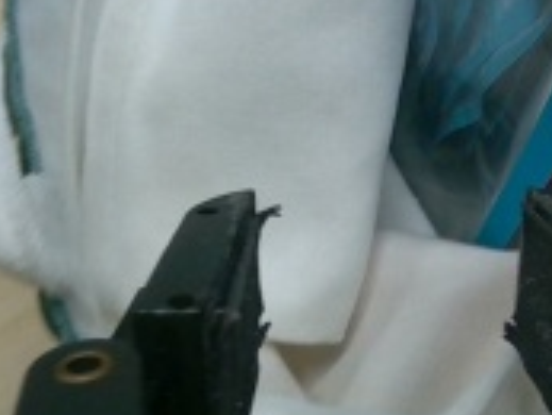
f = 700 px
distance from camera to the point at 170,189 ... 8 inches
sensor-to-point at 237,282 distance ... 3 inches
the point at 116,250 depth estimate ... 8 inches
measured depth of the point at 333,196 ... 7 inches
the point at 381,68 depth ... 7 inches
